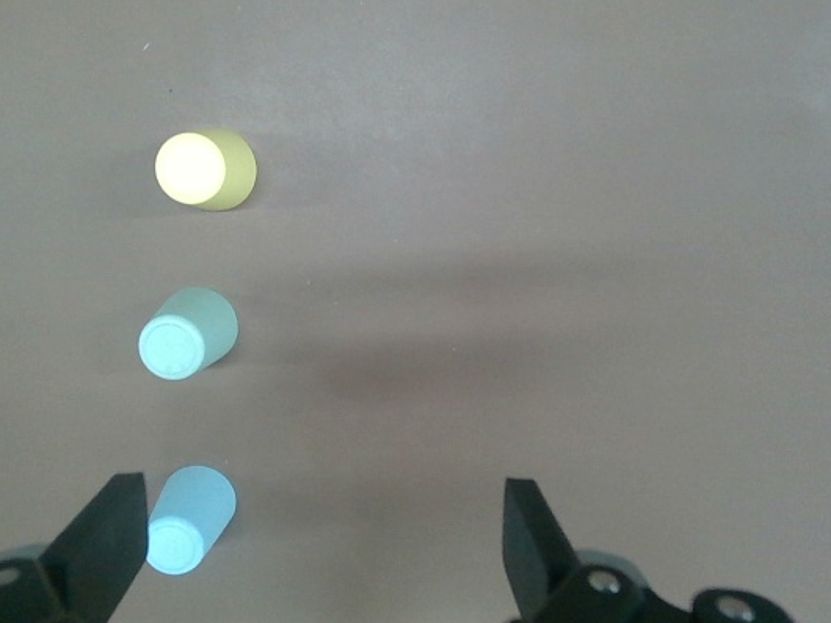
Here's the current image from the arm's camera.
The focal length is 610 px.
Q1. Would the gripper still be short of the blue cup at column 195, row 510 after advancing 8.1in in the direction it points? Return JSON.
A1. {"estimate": true}

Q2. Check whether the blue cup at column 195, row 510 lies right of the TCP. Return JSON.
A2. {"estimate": false}

